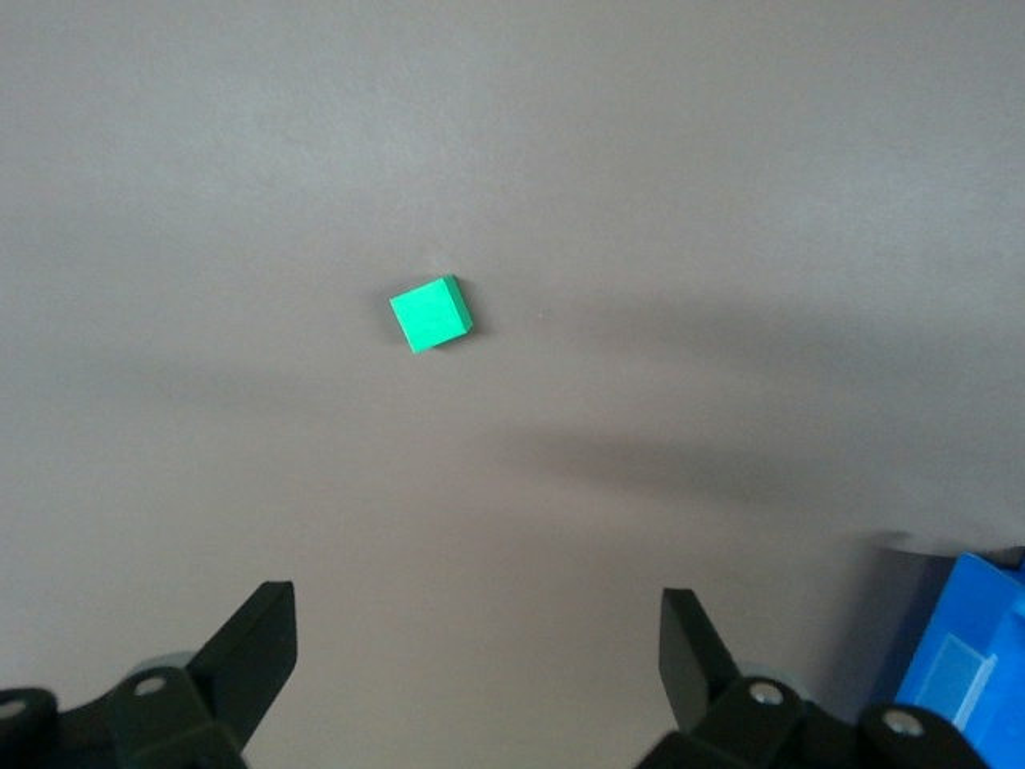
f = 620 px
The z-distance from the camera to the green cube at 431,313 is 0.359 m.
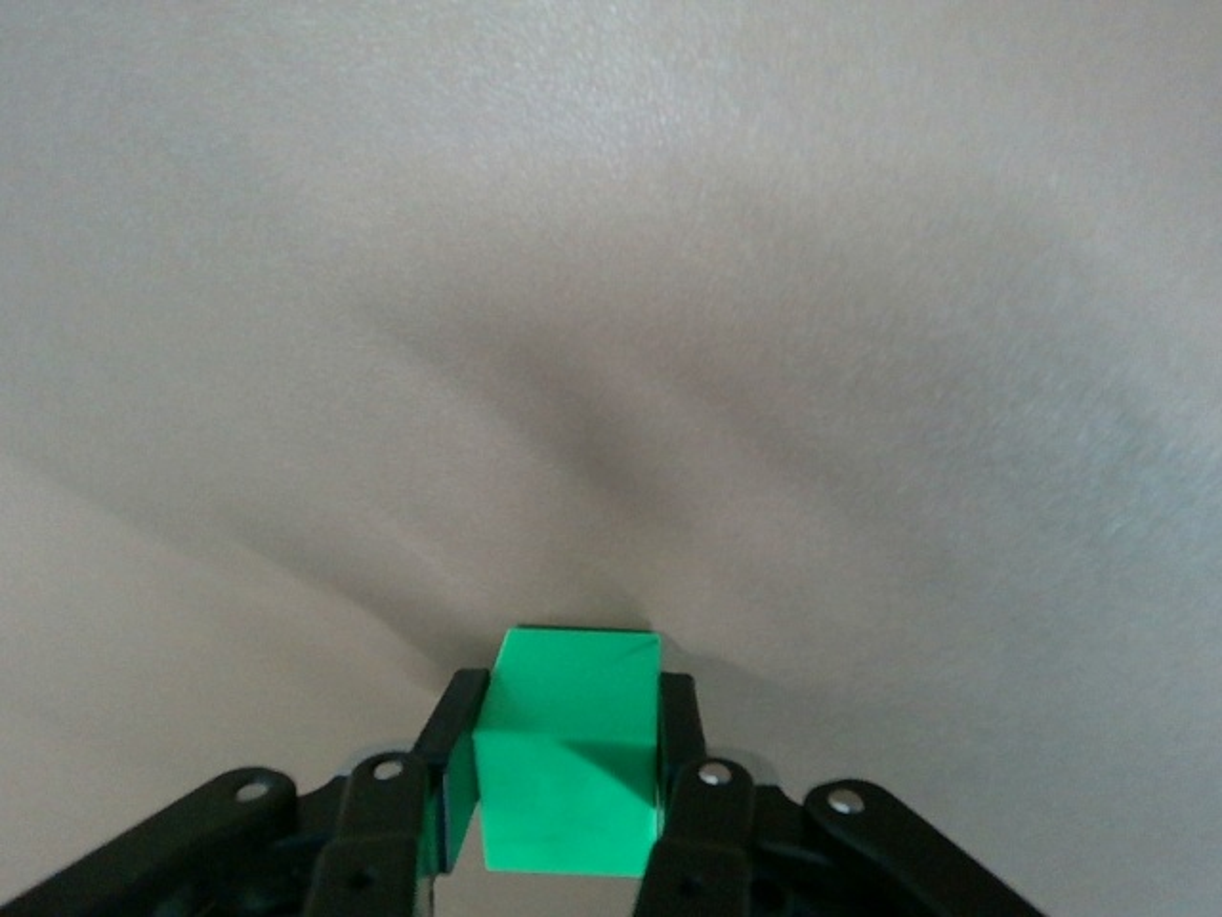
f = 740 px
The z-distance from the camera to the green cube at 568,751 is 0.128 m.
